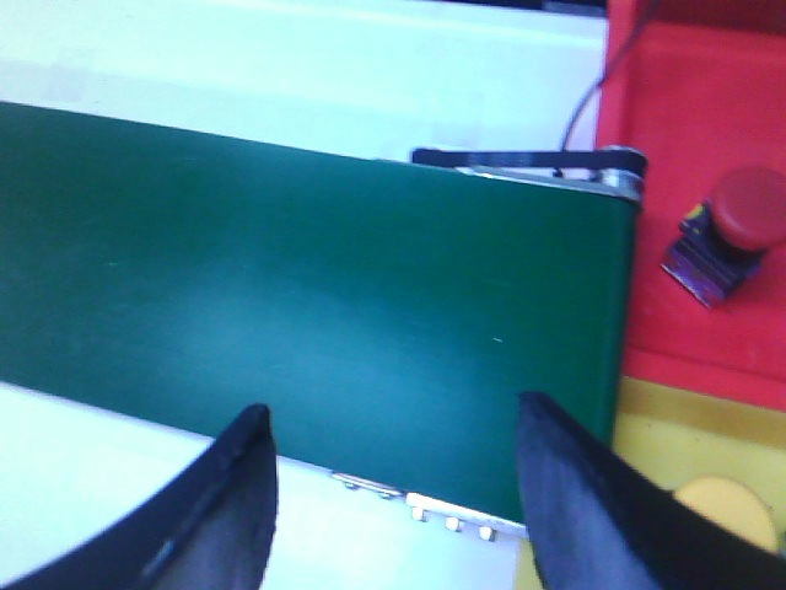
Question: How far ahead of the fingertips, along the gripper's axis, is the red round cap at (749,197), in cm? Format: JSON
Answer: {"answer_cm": 15.7}

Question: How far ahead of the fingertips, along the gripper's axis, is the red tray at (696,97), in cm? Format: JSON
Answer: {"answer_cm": 28.2}

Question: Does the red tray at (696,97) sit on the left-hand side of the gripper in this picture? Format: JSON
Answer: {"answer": false}

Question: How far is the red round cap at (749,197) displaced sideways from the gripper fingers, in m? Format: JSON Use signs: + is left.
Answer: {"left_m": -0.153}

